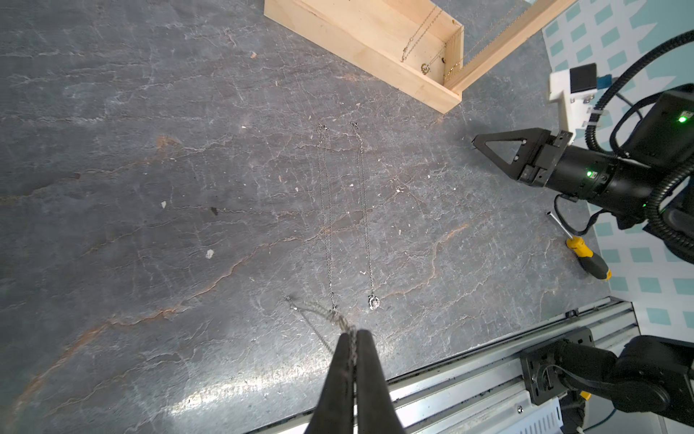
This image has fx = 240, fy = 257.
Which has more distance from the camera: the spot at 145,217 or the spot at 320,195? The spot at 320,195
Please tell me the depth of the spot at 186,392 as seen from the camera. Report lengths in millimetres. Roughly 206 mm
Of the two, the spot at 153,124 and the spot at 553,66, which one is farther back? The spot at 553,66
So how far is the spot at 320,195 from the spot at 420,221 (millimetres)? Roughly 150 mm
